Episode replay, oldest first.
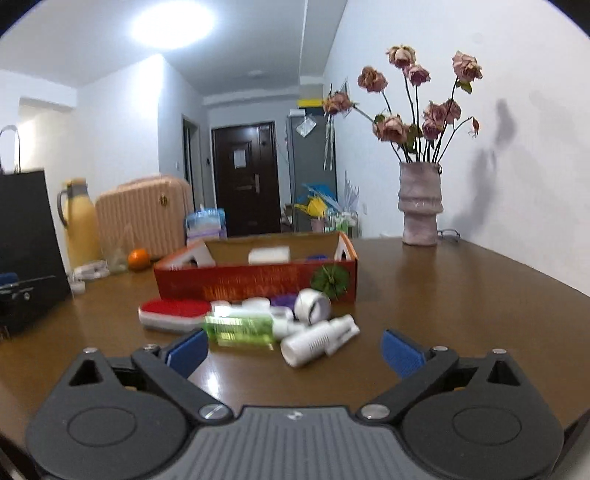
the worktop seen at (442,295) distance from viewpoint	0.409 meters
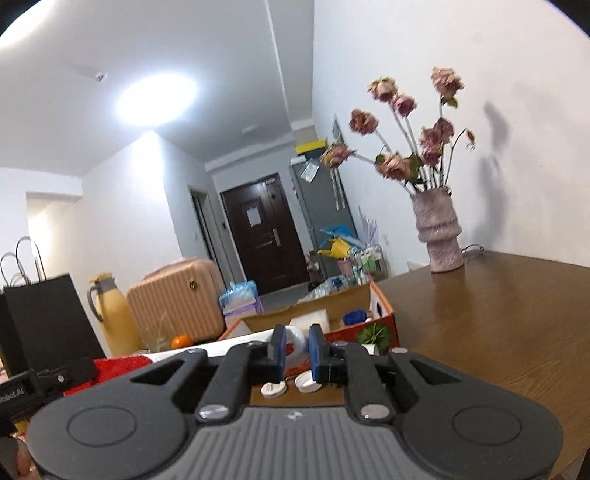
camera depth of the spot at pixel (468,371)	0.284 meters
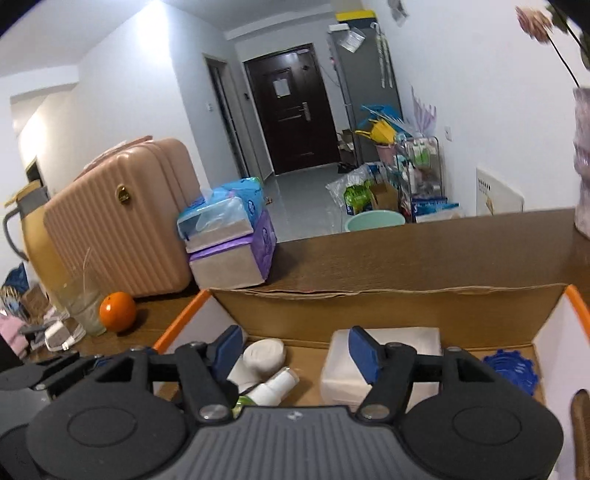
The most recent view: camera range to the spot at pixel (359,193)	2.259 meters
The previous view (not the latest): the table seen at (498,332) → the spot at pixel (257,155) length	5.057 meters
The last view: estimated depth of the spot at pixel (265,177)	4.167 meters
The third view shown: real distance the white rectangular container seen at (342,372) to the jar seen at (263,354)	0.088 meters
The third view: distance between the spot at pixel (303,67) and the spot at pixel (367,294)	4.557 meters
